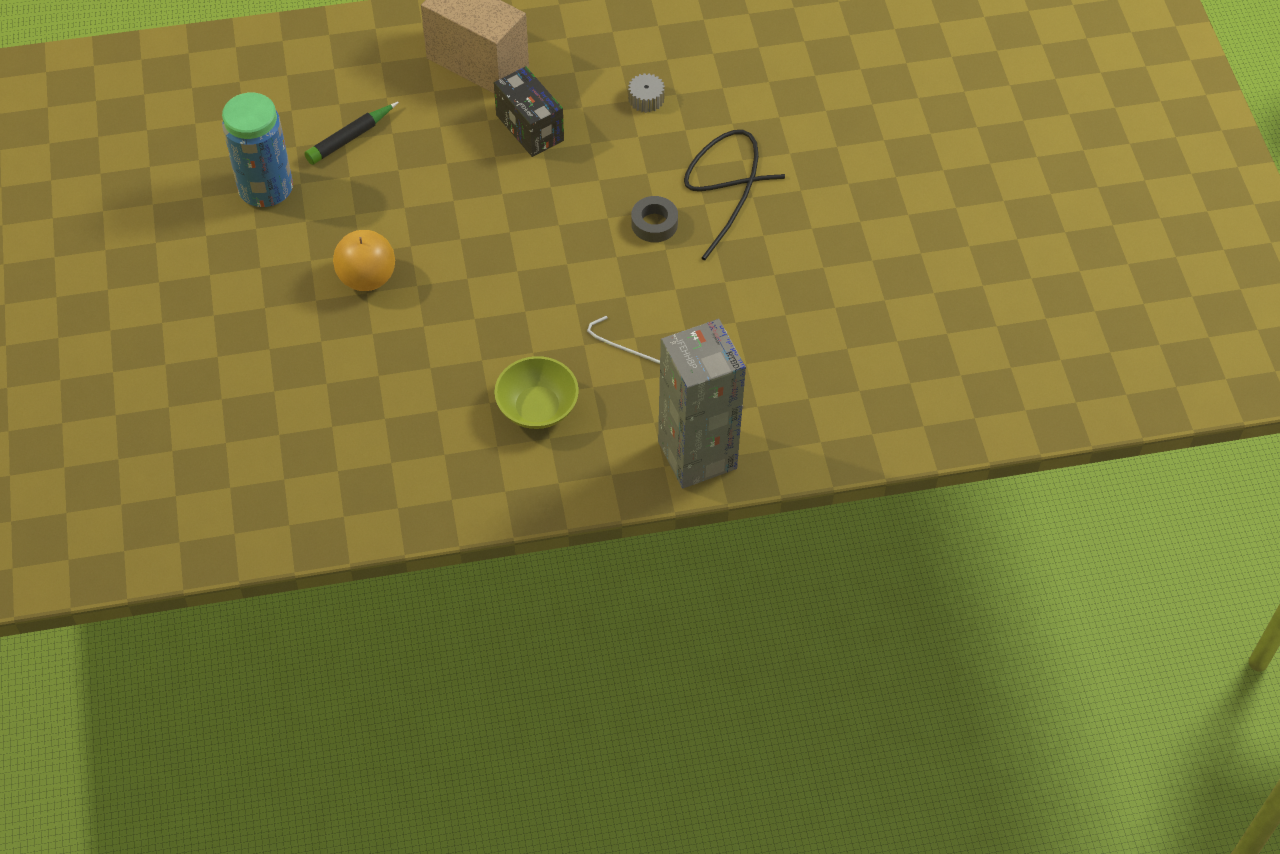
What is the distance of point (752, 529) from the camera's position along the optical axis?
315.6cm

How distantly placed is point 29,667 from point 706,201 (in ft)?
4.049

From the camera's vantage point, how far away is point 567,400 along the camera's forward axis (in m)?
2.384

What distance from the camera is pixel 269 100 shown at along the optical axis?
8.050ft

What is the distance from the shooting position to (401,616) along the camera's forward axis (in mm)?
3072

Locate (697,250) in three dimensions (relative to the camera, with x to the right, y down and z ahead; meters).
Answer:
(0.069, -0.211, 2.516)

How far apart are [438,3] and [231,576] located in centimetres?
78.5

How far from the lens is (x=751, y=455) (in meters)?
2.359

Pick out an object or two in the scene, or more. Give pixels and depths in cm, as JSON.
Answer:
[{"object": "box", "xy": [476, 38], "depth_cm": 258.1}]

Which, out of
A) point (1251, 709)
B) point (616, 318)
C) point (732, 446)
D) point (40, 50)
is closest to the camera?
point (732, 446)

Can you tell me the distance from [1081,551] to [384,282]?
1.228 m

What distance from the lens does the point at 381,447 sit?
236.2 cm

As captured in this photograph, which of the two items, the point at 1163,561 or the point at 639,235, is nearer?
the point at 639,235

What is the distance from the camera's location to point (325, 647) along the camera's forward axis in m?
3.044

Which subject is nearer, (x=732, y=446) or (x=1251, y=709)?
(x=732, y=446)

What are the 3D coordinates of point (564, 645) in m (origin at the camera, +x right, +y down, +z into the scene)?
(-0.110, 0.317, 3.048)

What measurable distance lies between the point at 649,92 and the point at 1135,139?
60.8 cm

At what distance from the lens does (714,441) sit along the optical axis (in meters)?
2.278
